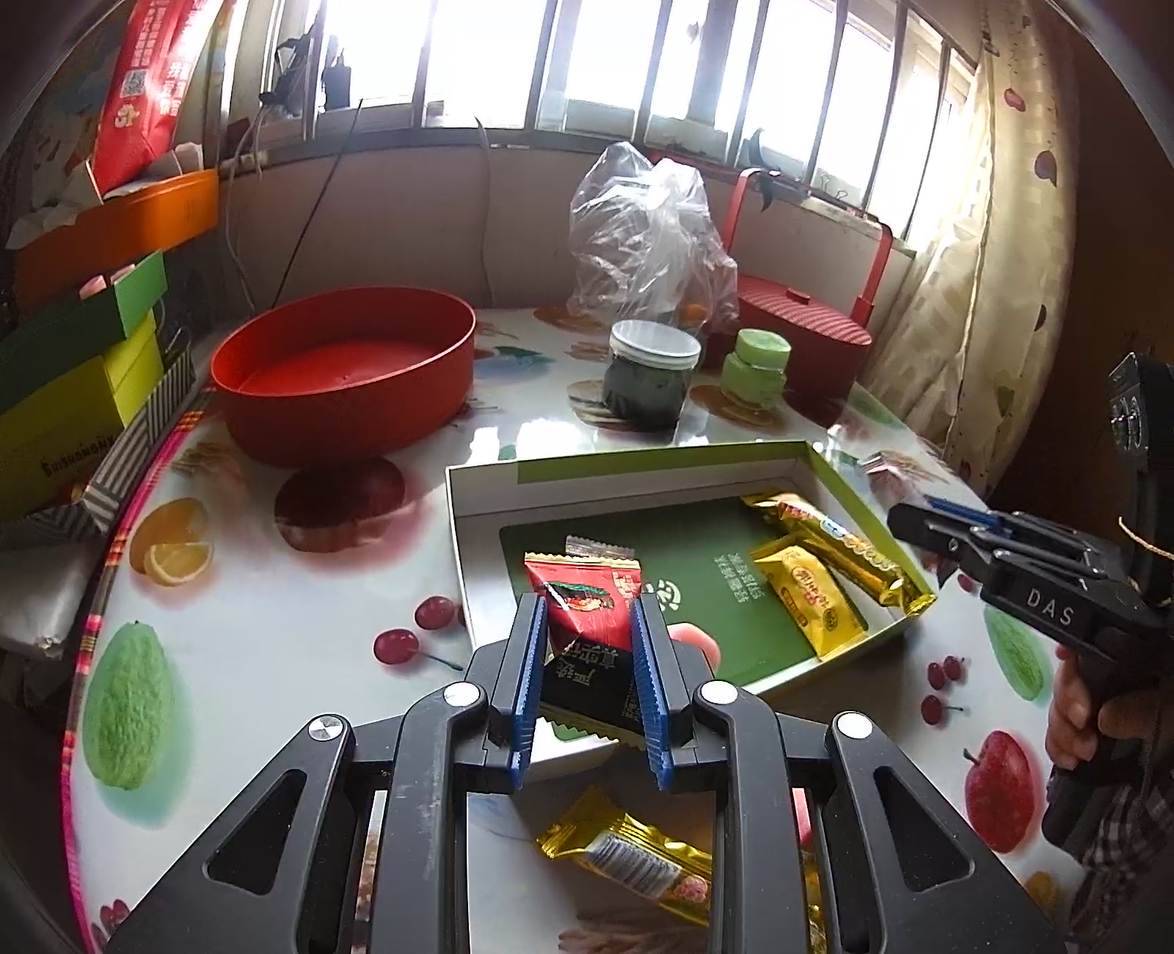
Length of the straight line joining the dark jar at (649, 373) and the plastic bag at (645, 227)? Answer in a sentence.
The dark jar at (649, 373) and the plastic bag are 16.3 cm apart.
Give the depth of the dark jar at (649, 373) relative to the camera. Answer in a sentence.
Relative to the camera, the dark jar at (649, 373) sits at a depth of 32.8 cm.
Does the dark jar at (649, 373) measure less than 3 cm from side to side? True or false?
false
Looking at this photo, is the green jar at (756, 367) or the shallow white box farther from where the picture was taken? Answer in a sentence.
When the green jar at (756, 367) and the shallow white box are compared by camera distance, the farther is the green jar.
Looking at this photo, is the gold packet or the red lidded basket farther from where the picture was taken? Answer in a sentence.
Comparing how far the gold packet and the red lidded basket are from the camera, the farther is the red lidded basket.
